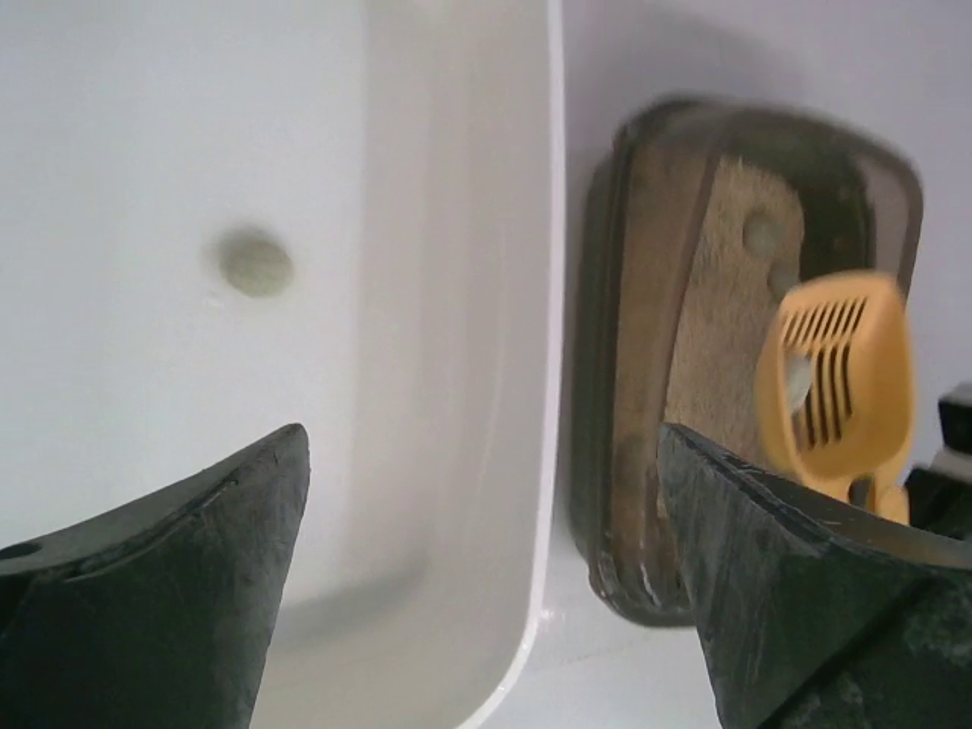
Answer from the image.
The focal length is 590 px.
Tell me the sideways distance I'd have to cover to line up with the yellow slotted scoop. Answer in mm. Right: 197 millimeters
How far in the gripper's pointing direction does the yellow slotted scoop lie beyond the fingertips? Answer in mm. About 119 millimeters
